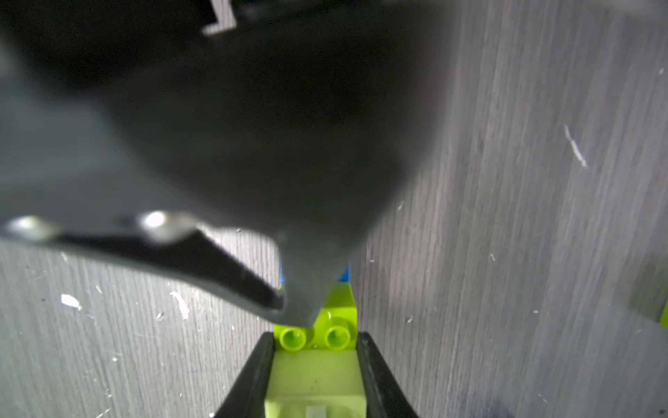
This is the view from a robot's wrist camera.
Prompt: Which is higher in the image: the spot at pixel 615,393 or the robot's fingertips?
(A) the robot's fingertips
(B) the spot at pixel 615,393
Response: (A) the robot's fingertips

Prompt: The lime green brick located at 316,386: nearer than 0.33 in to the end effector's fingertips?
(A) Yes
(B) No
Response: (B) No

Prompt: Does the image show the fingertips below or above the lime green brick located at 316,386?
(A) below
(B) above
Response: (B) above

